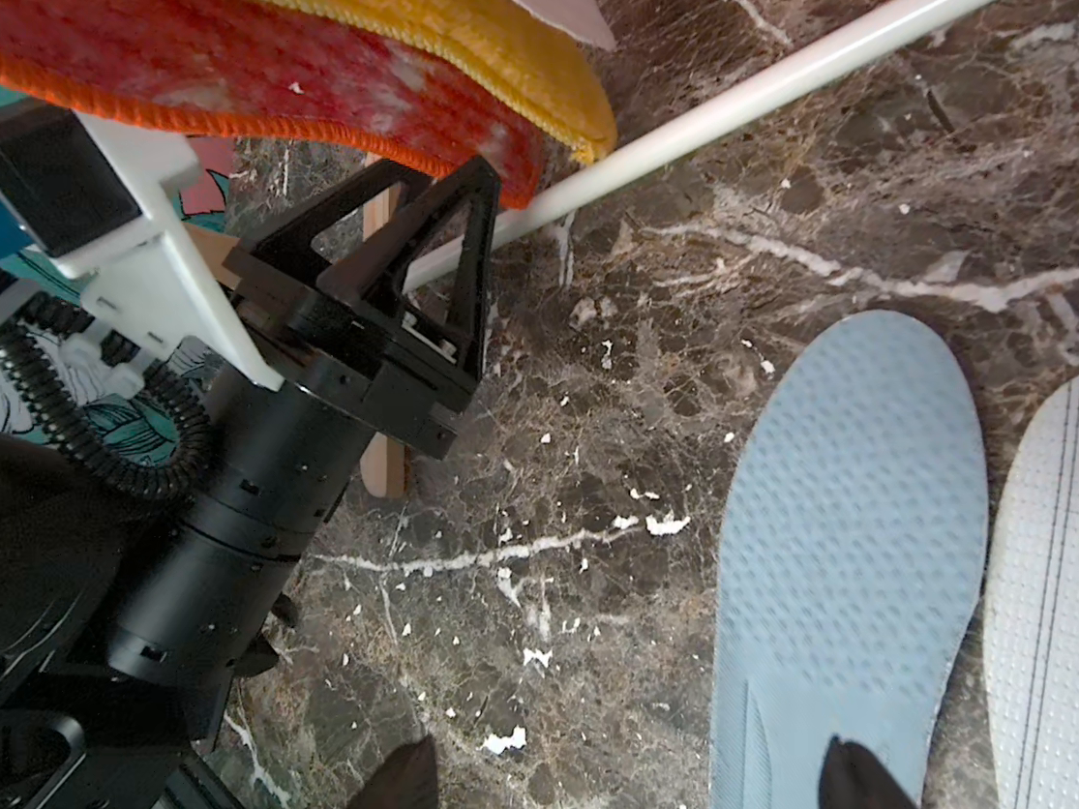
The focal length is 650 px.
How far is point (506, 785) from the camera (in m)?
0.306
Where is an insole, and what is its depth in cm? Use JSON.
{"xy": [853, 532], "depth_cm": 21.4}
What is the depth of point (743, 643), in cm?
22.8
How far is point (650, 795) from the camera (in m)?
0.256
